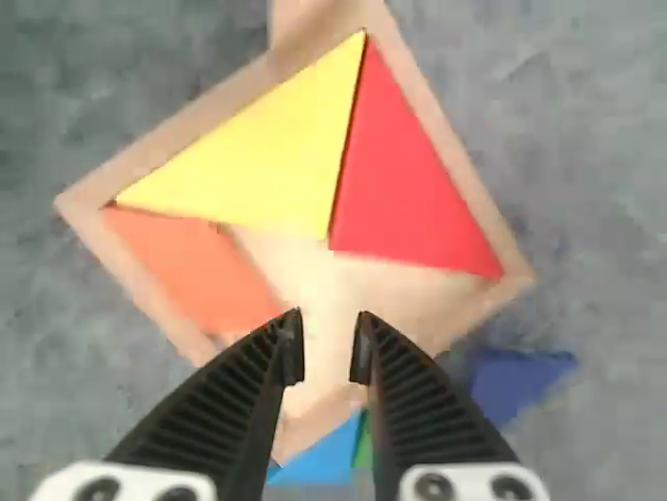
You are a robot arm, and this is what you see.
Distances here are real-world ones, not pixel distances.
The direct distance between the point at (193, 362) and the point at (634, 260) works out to 18.0 cm.
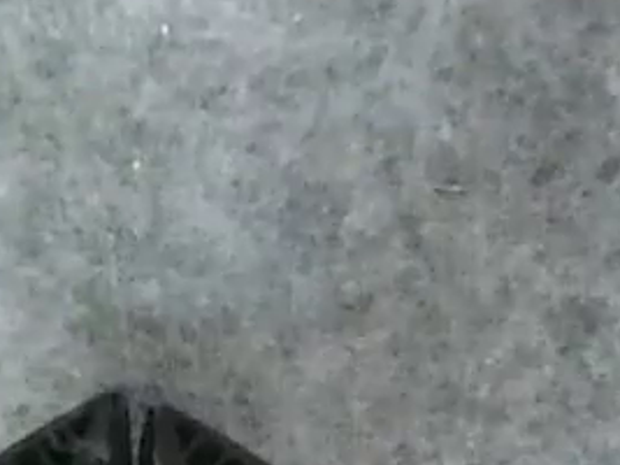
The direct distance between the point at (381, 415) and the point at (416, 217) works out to 2.4 cm.
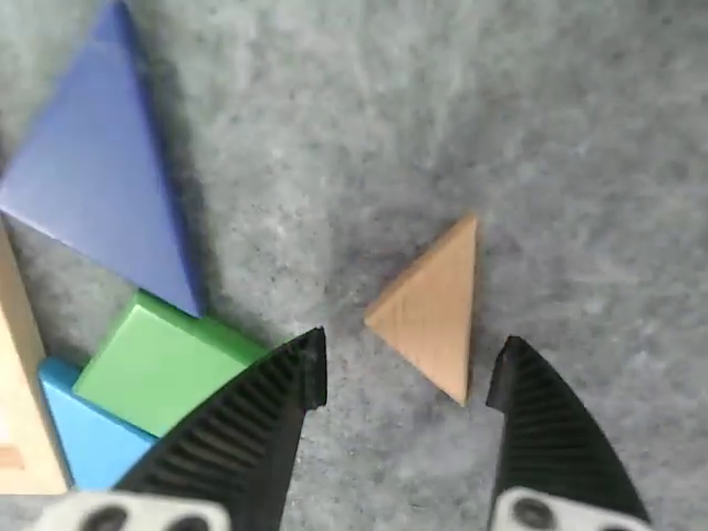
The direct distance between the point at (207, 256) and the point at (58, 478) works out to 7.5 cm.
